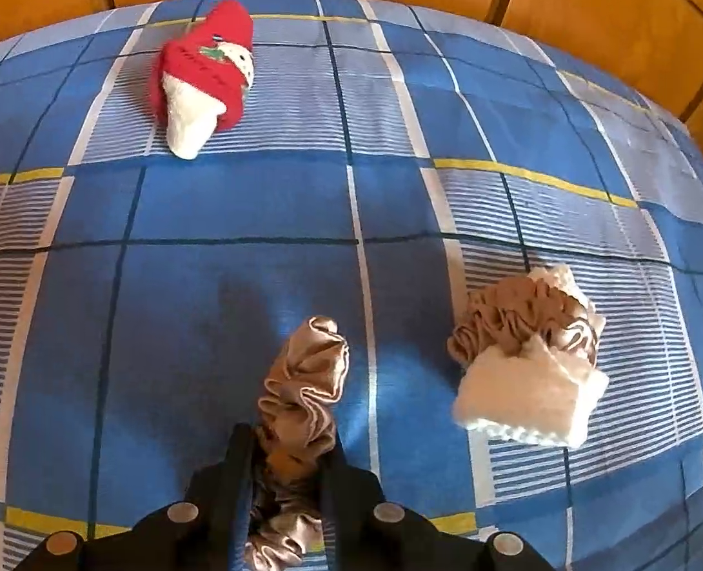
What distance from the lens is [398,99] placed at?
8.10 inches

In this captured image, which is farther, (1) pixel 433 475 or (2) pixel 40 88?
(2) pixel 40 88

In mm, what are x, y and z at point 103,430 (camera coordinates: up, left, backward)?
(-46, 79, -103)

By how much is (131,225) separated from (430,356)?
12.6 cm

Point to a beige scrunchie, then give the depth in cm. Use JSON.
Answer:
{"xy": [300, 390], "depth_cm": 9.9}

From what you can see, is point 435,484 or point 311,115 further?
point 311,115

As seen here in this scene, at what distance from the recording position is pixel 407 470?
117 millimetres

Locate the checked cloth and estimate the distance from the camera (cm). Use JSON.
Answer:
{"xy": [194, 281], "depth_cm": 13.5}

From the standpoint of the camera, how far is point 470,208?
0.576 ft

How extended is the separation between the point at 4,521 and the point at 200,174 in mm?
160

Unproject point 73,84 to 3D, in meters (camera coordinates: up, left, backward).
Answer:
(0.134, 0.163, -0.180)

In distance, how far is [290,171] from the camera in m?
0.167

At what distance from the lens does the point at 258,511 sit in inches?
3.75

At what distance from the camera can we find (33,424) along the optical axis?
97mm

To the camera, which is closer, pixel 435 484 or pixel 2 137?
pixel 435 484

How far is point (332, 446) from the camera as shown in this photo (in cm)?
10.1

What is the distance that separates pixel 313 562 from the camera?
0.097 meters

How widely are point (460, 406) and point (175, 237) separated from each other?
0.118 meters

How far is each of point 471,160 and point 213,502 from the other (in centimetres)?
18.8
